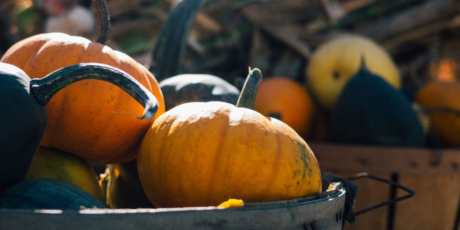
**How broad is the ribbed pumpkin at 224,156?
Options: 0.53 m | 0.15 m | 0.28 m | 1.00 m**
0.15 m

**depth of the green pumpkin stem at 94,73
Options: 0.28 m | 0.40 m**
0.40 m

